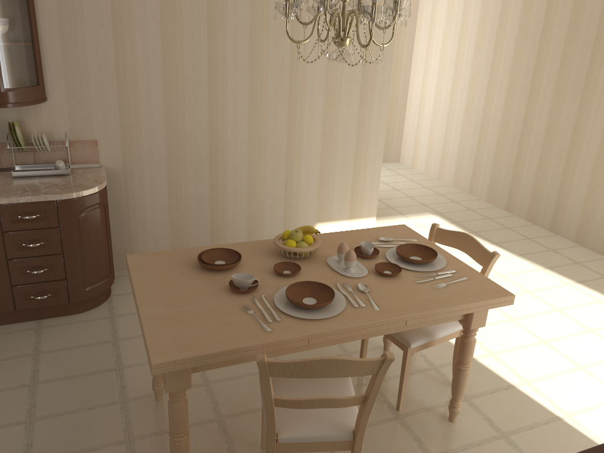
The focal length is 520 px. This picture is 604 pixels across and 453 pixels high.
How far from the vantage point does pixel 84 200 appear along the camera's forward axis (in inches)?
125

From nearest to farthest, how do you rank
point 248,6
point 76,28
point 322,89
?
point 76,28
point 248,6
point 322,89

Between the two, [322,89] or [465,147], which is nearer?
[322,89]

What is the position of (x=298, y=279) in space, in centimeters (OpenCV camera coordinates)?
(-1, 24, 235)

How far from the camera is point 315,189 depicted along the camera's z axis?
14.5ft

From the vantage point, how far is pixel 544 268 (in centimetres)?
447

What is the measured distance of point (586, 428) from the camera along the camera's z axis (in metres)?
2.66

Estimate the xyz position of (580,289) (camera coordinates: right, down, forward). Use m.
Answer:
(2.20, 0.50, 4.13)

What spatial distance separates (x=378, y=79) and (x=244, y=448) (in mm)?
3044

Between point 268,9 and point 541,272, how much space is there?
3.04m

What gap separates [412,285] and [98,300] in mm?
2203

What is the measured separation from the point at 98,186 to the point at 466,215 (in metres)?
3.85

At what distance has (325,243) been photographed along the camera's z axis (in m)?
2.74

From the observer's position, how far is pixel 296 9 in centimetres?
191

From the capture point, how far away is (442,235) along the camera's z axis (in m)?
2.91

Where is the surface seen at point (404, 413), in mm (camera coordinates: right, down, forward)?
(531, 964, 2700)

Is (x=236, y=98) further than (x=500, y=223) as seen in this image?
No

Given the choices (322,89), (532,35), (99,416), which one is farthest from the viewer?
(532,35)

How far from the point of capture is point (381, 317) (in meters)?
2.08

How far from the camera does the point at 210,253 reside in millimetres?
2490

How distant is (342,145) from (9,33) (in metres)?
2.48

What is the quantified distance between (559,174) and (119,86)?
4110mm
